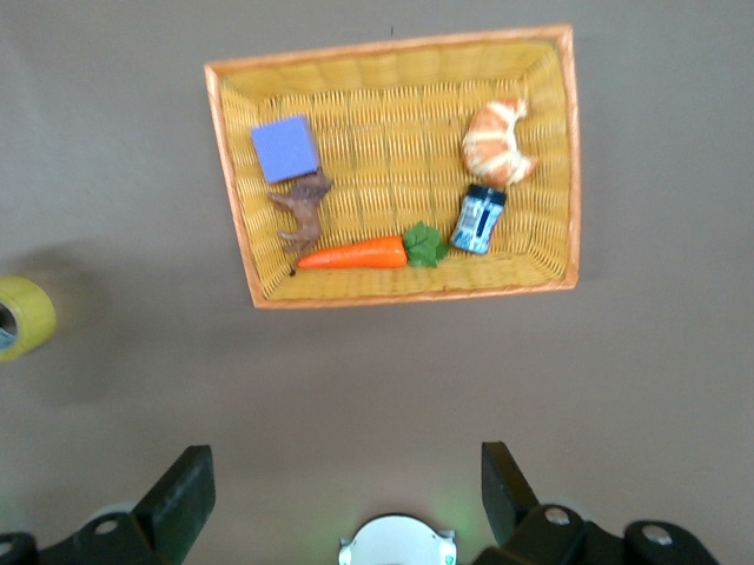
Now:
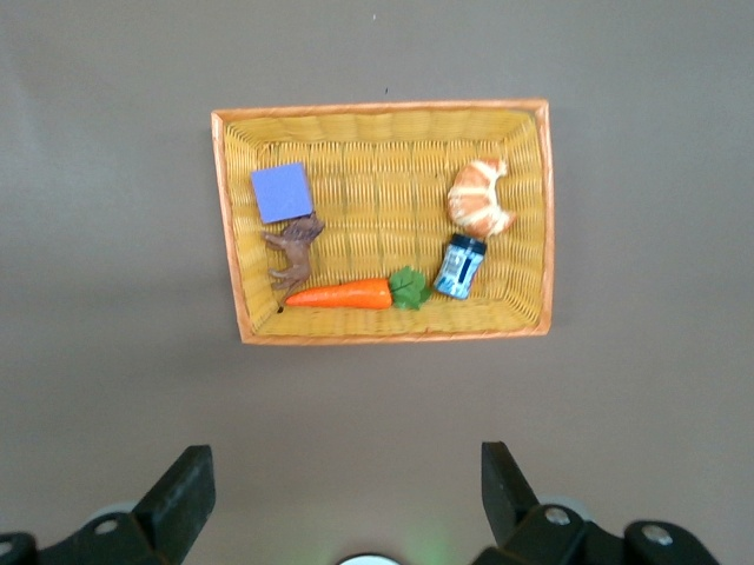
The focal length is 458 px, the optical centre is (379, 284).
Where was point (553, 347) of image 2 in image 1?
[582, 302]
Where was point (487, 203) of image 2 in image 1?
[505, 148]
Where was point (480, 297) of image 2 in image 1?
[501, 251]
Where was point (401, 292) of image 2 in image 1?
[416, 249]
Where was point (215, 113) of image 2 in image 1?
[208, 67]
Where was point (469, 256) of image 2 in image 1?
[487, 207]
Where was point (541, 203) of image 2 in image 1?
[565, 144]
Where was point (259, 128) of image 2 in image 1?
[257, 81]
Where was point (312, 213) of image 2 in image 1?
[319, 170]
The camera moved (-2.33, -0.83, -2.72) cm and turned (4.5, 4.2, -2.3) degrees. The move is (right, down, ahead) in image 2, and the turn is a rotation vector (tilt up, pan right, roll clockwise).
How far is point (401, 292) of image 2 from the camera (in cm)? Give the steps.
Match in image 1: (416, 249)
Lens distortion: small
Without the rotation = (416, 249) rotated by (-4.5, -4.2, 2.3) degrees = (383, 286)
Parallax in x = 383 - 401 = -18 px
Pixels from centre = 383 - 379 = 4 px
Depth = (focal length * move right - pixels from centre * move ahead) / parallax = (458 * (-2.33) - 4 * (-2.72)) / (-18) = (-1067.14 - (-10.88)) / (-18) = -1056.26 / (-18) = 58.7 cm
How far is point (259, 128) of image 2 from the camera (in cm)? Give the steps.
Match in image 1: (257, 81)
Lens distortion: small
Without the rotation = (257, 81) rotated by (-4.5, -4.2, 2.3) degrees = (232, 114)
Parallax in x = 232 - 259 = -27 px
Pixels from centre = 232 - 379 = -147 px
Depth = (focal length * move right - pixels from centre * move ahead) / parallax = (458 * (-2.33) - (-147) * (-2.72)) / (-27) = (-1067.14 - 399.84) / (-27) = -1466.98 / (-27) = 54.3 cm
